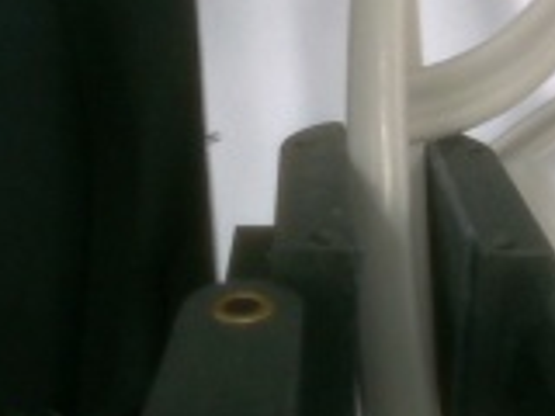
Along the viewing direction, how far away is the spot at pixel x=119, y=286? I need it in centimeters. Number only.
26.6
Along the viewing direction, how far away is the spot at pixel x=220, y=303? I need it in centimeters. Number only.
6.8
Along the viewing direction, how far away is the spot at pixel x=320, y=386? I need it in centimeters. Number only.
7.6
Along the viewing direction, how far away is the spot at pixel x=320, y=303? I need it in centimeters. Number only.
7.3
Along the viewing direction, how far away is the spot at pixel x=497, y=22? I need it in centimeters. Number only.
18.6
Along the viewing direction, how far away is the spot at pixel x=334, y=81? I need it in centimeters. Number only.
19.6
